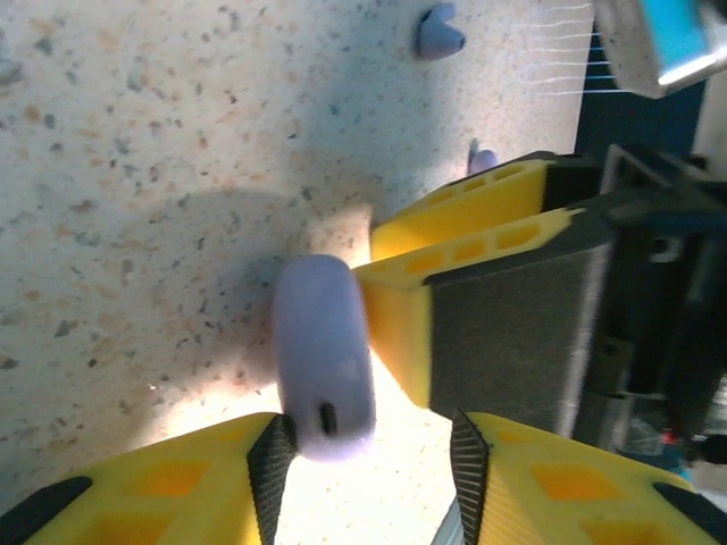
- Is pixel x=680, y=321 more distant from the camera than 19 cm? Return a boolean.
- False
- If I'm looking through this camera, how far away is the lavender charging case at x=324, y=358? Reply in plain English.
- It's 9.1 cm away.
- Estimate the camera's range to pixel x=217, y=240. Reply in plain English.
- That's 9.9 cm.
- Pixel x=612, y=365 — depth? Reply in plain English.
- The depth is 9.8 cm.
